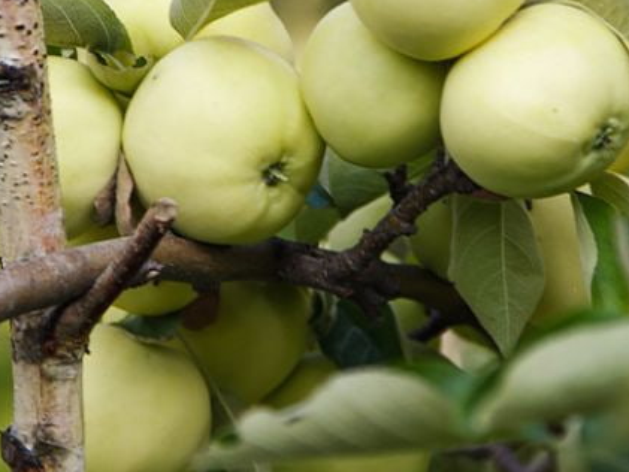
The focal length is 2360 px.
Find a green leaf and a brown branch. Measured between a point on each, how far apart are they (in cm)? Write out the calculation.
Green leaf: pixel (593, 368), depth ≈ 55.4 cm
Brown branch: pixel (111, 280), depth ≈ 72.2 cm
Difference in the image plane ≈ 13.9 cm
Depth difference = 72.2 - 55.4 = 16.8 cm
Total distance = sqrt(difference in the image plane^2 + depth difference^2) = sqrt(13.9^2 + 16.8^2) = 21.8 cm
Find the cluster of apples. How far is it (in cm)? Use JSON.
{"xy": [353, 103], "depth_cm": 79.2}
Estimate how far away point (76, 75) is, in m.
0.815
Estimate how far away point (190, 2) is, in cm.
80.9
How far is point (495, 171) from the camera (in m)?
0.760
